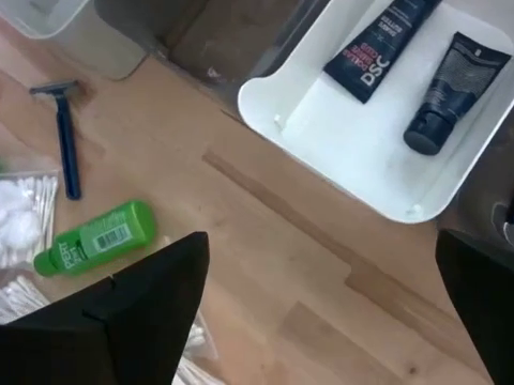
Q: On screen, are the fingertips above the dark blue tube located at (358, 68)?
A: No.
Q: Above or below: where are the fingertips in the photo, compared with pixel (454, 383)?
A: Above.
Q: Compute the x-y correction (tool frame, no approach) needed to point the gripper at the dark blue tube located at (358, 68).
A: Right 3.6 cm, up 5.0 cm.
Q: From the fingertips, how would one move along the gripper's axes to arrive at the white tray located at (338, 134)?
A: Right 2.0 cm, up 0.0 cm, forward 18.4 cm.
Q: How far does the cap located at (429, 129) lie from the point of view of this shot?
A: 24.3 cm.
